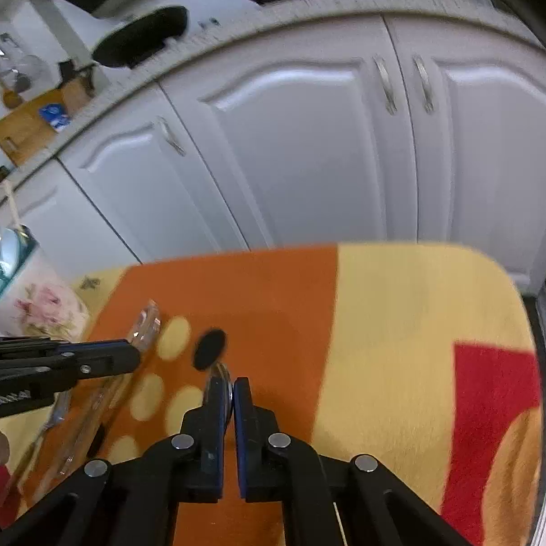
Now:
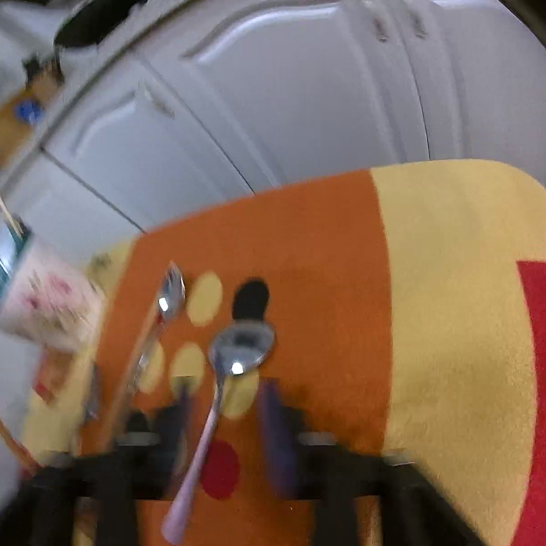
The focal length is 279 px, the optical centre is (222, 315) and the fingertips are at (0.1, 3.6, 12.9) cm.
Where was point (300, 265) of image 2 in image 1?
[257, 323]
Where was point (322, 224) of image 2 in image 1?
[284, 290]
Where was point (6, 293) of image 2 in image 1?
[2, 293]
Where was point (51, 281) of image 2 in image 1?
[45, 292]
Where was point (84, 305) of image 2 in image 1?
[70, 321]
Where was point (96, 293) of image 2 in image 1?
[82, 311]
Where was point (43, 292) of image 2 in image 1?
[36, 300]
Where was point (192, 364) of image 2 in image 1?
[152, 392]
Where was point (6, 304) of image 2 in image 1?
[1, 302]
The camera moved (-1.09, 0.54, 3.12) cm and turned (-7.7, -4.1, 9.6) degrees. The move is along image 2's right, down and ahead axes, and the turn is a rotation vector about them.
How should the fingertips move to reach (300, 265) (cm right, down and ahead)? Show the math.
Match in image 1: (257, 323)
Lens distortion: too large to triangulate
Depth by eye ≈ 17.0 cm
Right of the camera ≈ 5.0 cm
Down from the camera ≈ -3.2 cm
From the fingertips = (right, down, depth) − fingertips = (5.0, -3.2, 17.0) − (0.1, 3.6, 12.9) = (4.9, -6.8, 4.1) cm
If I closed now, would that point be between the fingertips? no
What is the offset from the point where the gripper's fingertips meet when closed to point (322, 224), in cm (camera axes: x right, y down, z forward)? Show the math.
Match in image 1: (284, 290)
Lens distortion: too large to triangulate
Depth by eye ≈ 17.3 cm
Right of the camera ≈ 6.8 cm
Down from the camera ≈ -6.2 cm
From the fingertips = (right, down, depth) − fingertips = (6.8, -6.2, 17.3) − (0.1, 3.6, 12.9) = (6.7, -9.8, 4.4) cm
If I closed now, would that point be between the fingertips? no
